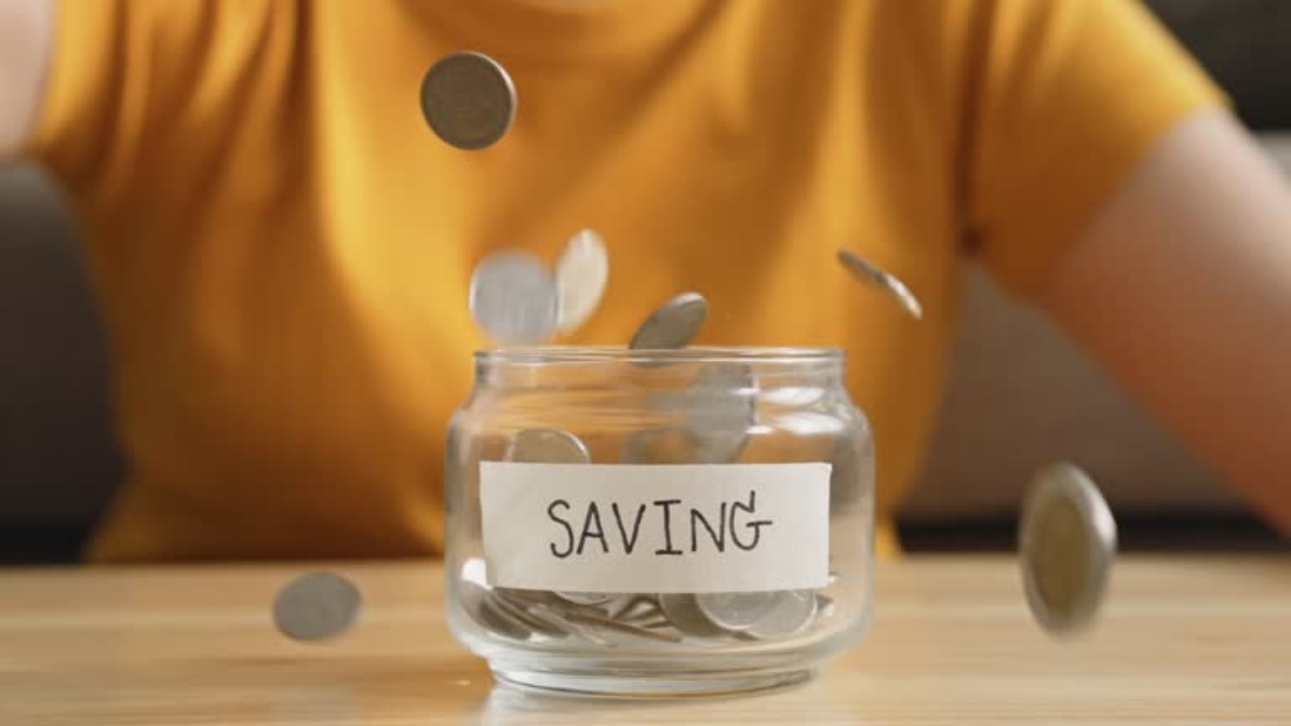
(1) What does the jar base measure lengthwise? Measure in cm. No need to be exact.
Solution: 8
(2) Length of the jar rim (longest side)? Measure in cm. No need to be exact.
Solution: 9
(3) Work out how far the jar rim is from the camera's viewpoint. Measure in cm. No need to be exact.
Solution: 59
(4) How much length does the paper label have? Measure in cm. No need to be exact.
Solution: 8
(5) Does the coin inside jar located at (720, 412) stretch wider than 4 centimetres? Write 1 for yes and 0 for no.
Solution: 0
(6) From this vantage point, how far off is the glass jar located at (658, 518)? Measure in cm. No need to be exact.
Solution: 59
